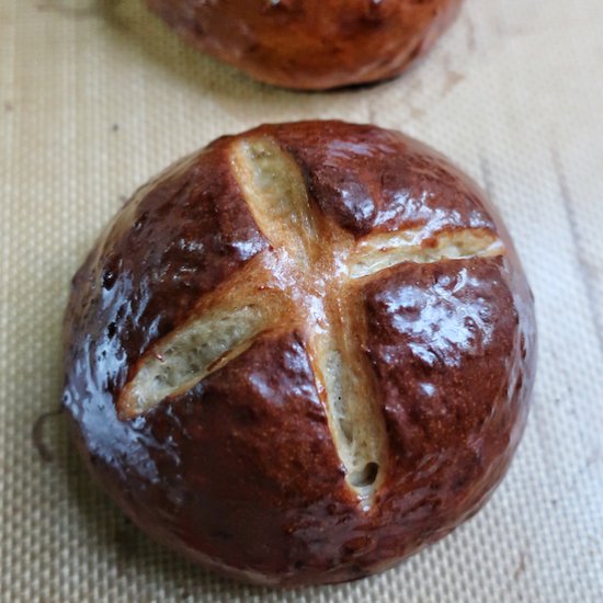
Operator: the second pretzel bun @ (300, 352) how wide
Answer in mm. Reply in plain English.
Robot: Maybe 100 mm.
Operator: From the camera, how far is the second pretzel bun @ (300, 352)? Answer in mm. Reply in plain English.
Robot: 245 mm from the camera.
